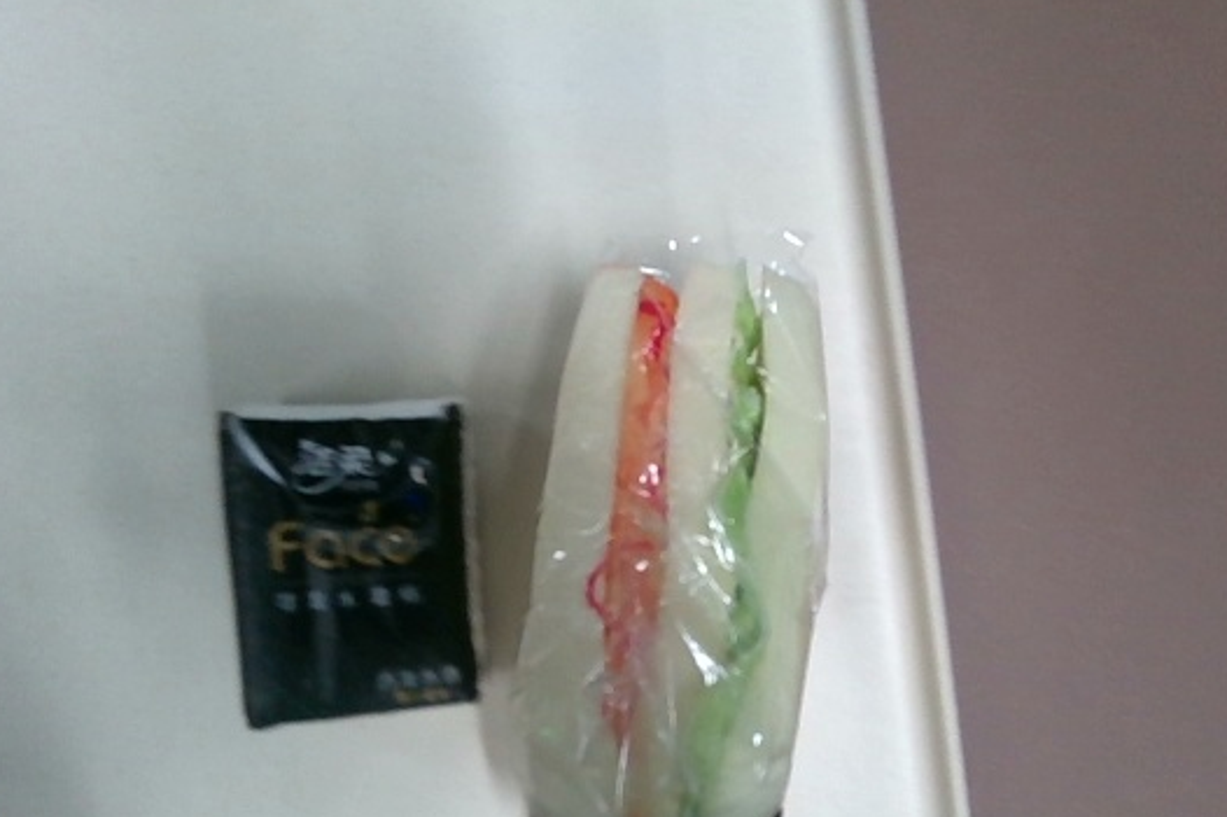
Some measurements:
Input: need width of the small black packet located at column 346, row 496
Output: 5.2 cm
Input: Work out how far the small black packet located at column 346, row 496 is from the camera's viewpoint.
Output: 20.4 cm
